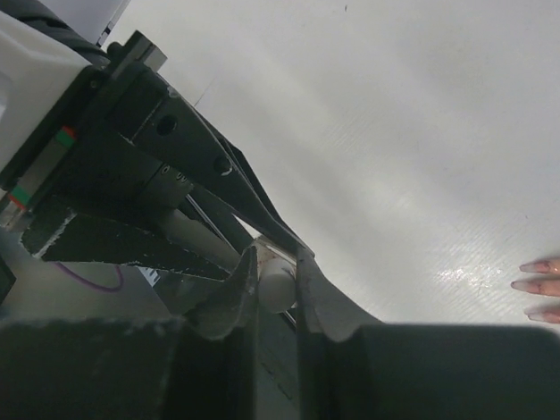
What is the true 3D distance from the point at x=475, y=216 to the point at x=42, y=163? Answer: Around 0.356 meters, point to point.
What's the depth of the point at x=58, y=338 in this frame? Answer: The point at x=58, y=338 sits about 0.034 meters away.
How far is the point at x=457, y=242 from me, looking through this camera? Answer: 0.348 meters from the camera.
